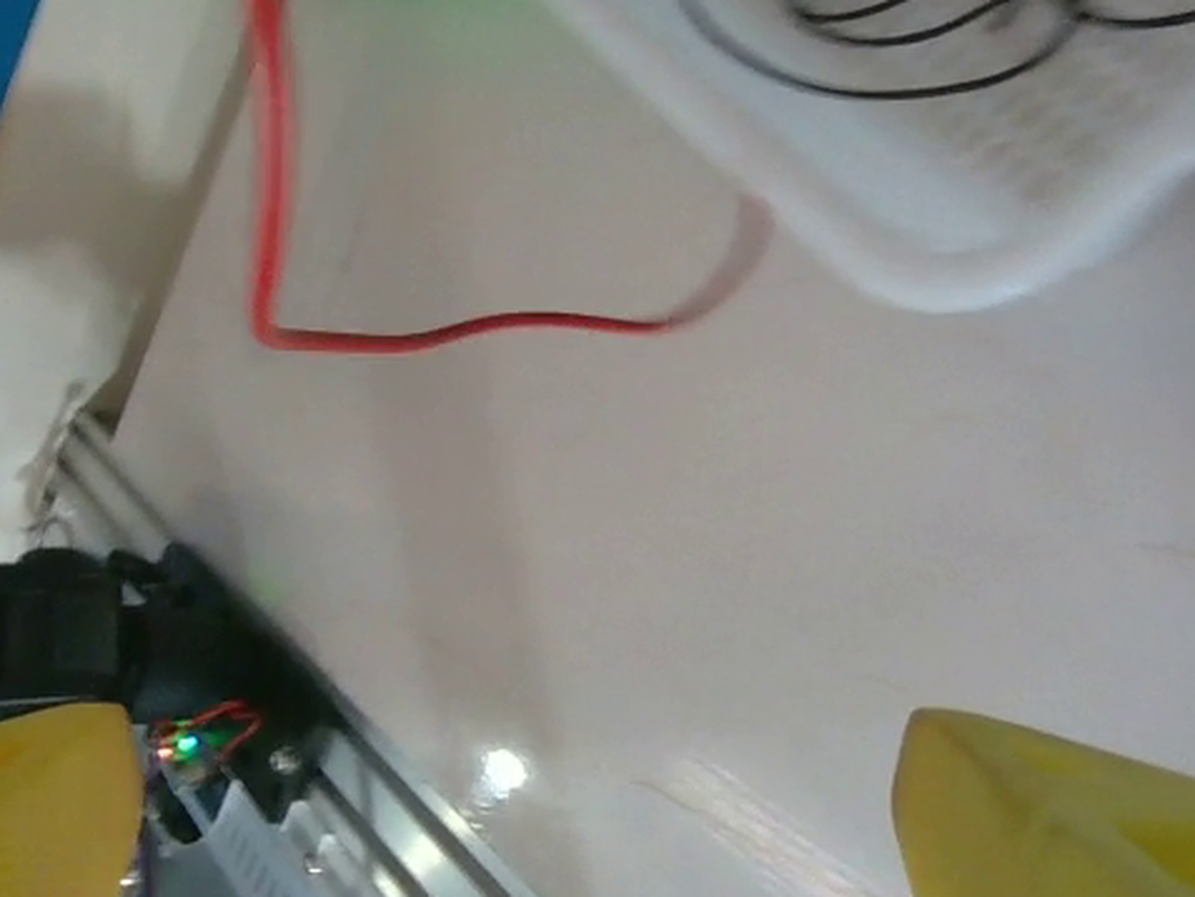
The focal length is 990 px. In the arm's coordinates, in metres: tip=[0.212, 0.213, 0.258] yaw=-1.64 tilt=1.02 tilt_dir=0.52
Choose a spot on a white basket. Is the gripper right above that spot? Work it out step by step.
White basket: pixel (950, 204)
Going straight down, the gripper lands at: (1113, 740)
Gap right in the picture ≈ -0.019 m
Gap up in the picture ≈ 0.167 m
Picture right, in the arm's axes = (cos(yaw), sin(yaw)) = (cos(-1.64), sin(-1.64)) = (-0.069, -0.998)
Picture up, in the arm's axes = (-sin(yaw), cos(yaw)) = (0.998, -0.069)
Move = gap right * picture right + gap up * picture up = -0.019 * (-0.069, -0.998) + 0.167 * (0.998, -0.069) = (0.168, 0.007) m
New position = tip + move = (0.212, 0.213) + (0.168, 0.007) = (0.380, 0.220) m
Distance to move = sqrt(0.168^2 + 0.007^2) = 0.168 m
Lined up (within 0.02 m)? 0.168 >= 0.02, so no
